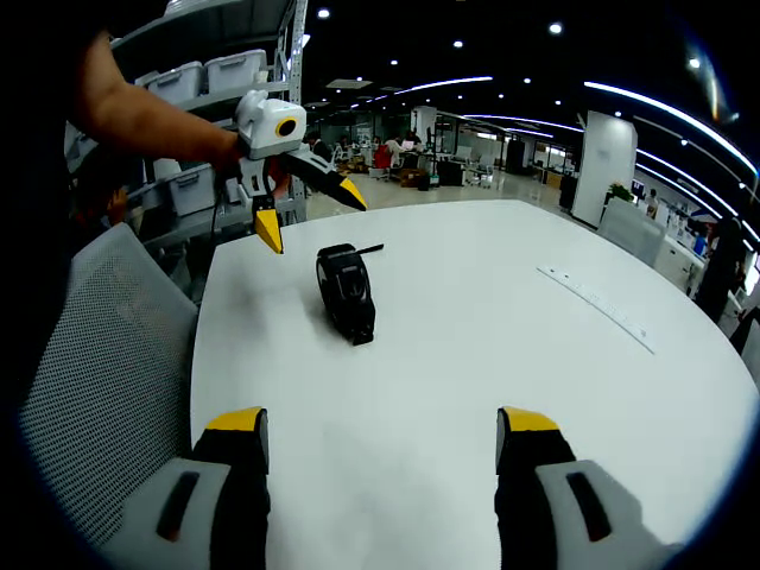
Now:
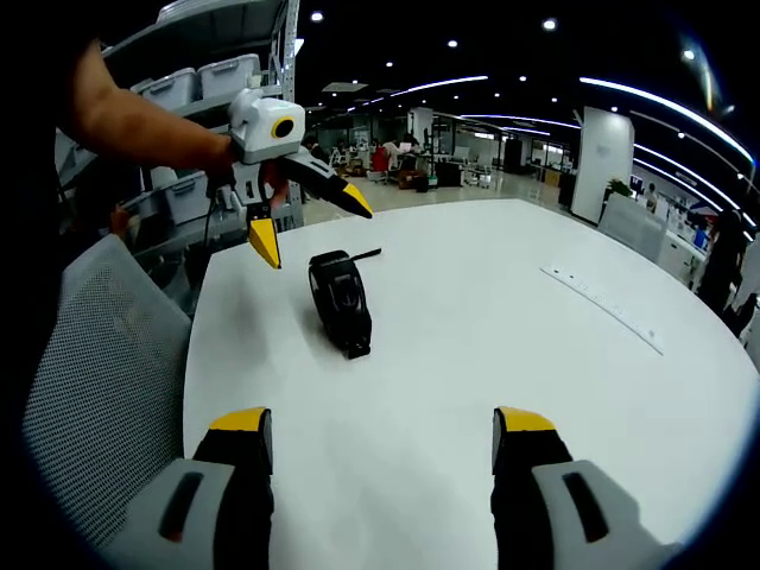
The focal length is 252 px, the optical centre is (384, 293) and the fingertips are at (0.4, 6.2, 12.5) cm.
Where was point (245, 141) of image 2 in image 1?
[251, 139]
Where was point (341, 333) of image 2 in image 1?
[346, 321]
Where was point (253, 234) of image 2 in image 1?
[259, 223]
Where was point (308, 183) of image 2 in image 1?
[309, 178]
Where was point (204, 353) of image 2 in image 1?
[211, 341]
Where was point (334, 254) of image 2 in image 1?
[341, 247]
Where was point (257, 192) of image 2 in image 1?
[261, 186]
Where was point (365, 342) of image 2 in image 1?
[369, 330]
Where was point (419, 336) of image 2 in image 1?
[420, 328]
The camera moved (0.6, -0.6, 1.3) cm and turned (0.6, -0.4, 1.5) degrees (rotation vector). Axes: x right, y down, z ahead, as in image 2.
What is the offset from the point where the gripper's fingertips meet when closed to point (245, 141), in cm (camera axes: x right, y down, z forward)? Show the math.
Match in image 1: (251, 139)
Lens distortion: too large to triangulate
Depth ≈ 19.1 cm
Right of the camera ≈ -14.1 cm
Down from the camera ≈ -15.4 cm
Offset = (right, down, depth) - fingertips = (-14.1, -15.4, 19.1) - (0.4, 6.2, 12.5) = (-14.5, -21.6, 6.6) cm
If I closed now, would that point be between the fingertips? no
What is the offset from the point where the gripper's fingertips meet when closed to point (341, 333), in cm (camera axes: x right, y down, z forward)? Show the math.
Match in image 1: (346, 321)
Lens distortion: small
Corrected for the turn = (346, 321) rotated by (-0.6, 0.4, -1.5) degrees = (349, 325)
Disparity in x = 349 - 341 = 8 px, too small to triangulate
Depth ≈ 24.8 cm
Right of the camera ≈ -4.4 cm
Down from the camera ≈ 4.0 cm
Offset = (right, down, depth) - fingertips = (-4.4, 4.0, 24.8) - (0.4, 6.2, 12.5) = (-4.8, -2.2, 12.3) cm
If I closed now, would that point be between the fingertips? no
